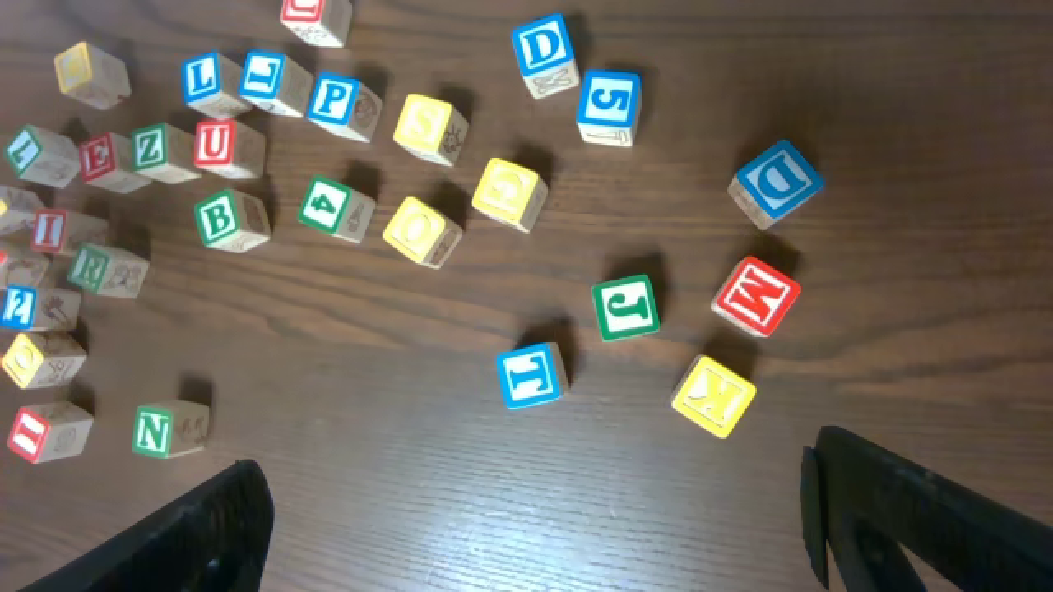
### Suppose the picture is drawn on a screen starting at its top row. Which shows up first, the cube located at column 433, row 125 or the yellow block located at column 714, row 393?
the cube

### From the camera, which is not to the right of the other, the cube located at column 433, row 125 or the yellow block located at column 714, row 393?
the cube

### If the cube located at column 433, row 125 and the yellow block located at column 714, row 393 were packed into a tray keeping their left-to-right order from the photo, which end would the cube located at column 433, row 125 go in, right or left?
left

